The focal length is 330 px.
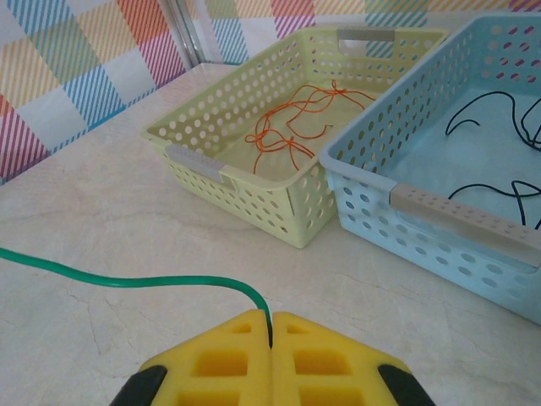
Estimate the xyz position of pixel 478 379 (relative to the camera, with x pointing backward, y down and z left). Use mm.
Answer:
(-192, 102, -123)

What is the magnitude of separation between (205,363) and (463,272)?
0.668ft

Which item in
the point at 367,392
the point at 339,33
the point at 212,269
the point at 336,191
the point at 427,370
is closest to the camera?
the point at 367,392

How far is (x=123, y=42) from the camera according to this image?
660 millimetres

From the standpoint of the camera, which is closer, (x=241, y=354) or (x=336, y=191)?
(x=241, y=354)

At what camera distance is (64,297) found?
0.318 metres

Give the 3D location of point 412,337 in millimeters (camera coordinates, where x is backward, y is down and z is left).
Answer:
(-217, 87, -96)

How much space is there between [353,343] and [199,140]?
1.195ft

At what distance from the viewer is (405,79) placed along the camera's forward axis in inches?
11.43

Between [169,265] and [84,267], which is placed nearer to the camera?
[169,265]

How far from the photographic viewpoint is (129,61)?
0.679 metres

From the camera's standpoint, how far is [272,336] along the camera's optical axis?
0.246 ft

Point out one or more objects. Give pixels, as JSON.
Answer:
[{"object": "thin dark green cable", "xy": [153, 282]}]

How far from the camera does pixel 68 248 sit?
0.372m

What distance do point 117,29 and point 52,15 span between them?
111 mm

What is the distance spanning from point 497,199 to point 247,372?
0.292 meters

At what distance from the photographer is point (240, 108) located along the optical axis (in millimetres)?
436

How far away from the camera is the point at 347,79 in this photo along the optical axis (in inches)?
18.32
